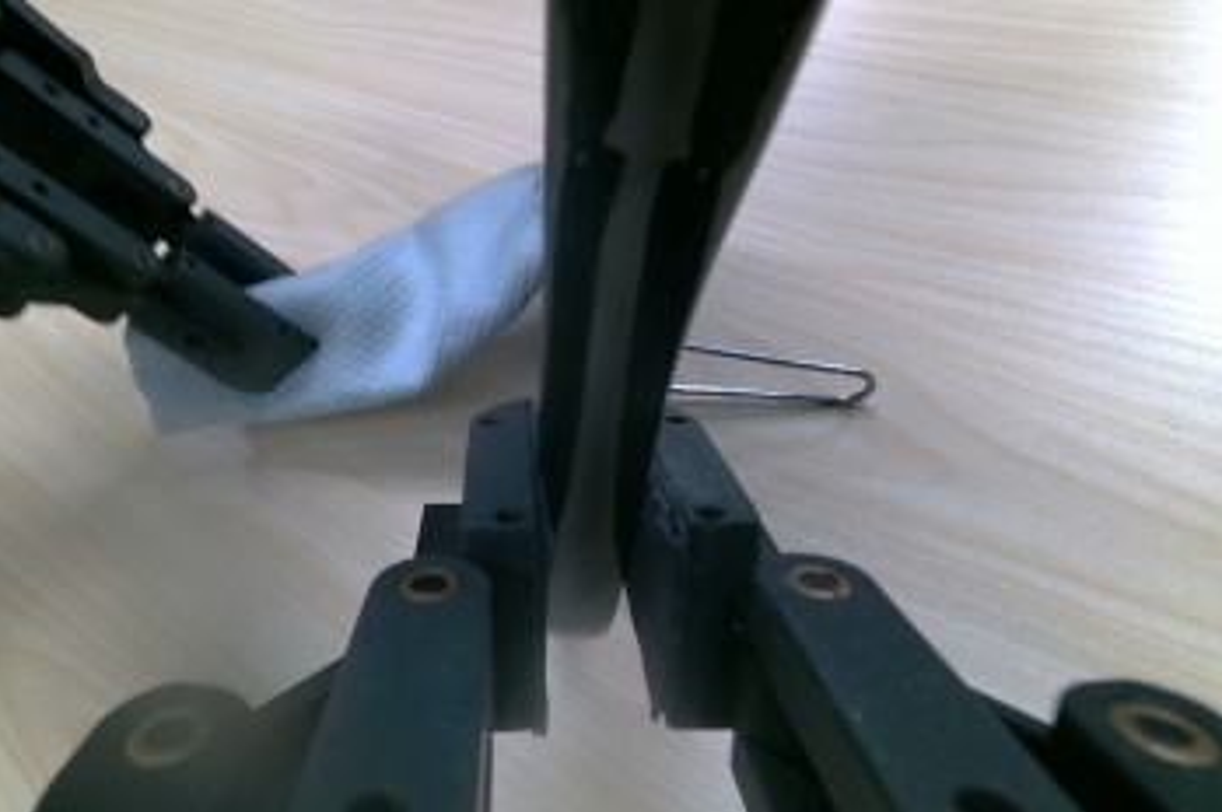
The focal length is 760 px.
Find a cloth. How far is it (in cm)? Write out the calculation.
Pixel: (400, 306)
Edge pixels: (333, 264), (390, 400)
Apparent size = √((390 - 333)² + (400 - 264)²) = 147 px
Actual size ≈ 3.8 cm
Distance from the camera = focal length × actual size / apparent size = 760 × 3.8 / 147 = 19.6 cm
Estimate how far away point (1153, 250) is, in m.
0.211
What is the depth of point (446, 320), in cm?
19.9
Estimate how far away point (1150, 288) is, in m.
0.204
